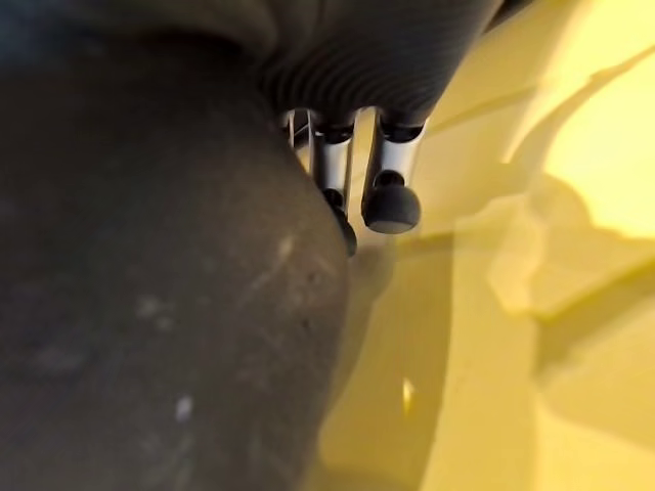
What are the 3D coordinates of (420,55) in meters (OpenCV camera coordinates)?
(0.022, -0.042, 0.067)

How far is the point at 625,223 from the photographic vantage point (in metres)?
0.121

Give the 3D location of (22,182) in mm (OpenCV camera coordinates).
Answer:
(-34, -9, 38)

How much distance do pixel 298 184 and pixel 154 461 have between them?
0.054m

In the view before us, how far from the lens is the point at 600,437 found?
0.347 ft

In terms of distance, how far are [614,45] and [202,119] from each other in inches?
7.87

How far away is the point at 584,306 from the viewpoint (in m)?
0.123

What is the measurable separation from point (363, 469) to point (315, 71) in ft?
0.565

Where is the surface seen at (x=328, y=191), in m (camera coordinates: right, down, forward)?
(0.007, -0.030, 0.138)

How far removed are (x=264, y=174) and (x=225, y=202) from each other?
11 millimetres

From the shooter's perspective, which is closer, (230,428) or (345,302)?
(230,428)

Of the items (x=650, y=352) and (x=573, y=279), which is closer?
(x=650, y=352)

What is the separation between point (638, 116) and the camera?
13.2cm

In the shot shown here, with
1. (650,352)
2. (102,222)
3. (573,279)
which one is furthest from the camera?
(573,279)

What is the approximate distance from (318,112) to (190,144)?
0.048 m

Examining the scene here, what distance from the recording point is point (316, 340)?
70 millimetres

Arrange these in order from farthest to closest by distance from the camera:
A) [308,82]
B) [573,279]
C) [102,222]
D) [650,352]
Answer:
[573,279]
[650,352]
[308,82]
[102,222]

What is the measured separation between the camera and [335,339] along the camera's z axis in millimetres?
76

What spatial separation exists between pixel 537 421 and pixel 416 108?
119 millimetres

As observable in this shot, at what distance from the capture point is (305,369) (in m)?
0.067

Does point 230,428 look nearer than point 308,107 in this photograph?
Yes

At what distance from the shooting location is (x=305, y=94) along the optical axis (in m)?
0.075

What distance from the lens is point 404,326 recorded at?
170 millimetres
